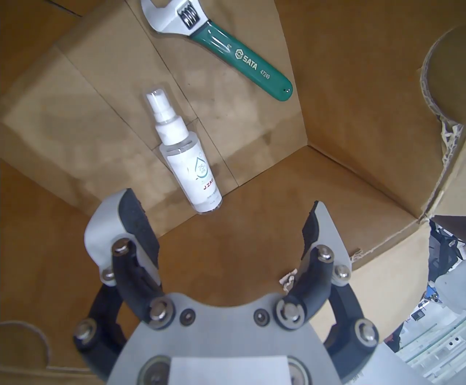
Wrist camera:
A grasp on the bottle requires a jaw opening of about 3.8 cm.
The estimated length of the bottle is 13.7 cm.
